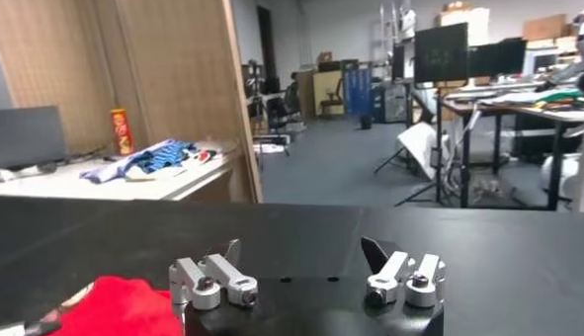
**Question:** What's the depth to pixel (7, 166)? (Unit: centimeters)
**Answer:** Roughly 130.2 centimeters from the viewpoint.

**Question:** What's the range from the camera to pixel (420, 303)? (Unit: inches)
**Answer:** Its depth is about 5.7 inches.

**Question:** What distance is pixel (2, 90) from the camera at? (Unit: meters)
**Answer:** Around 1.979 meters.

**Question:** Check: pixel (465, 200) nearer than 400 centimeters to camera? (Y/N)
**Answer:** Y

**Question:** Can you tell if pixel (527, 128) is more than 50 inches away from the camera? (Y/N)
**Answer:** Y

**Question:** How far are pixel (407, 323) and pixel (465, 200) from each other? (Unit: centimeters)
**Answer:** Roughly 224.3 centimeters in a straight line.

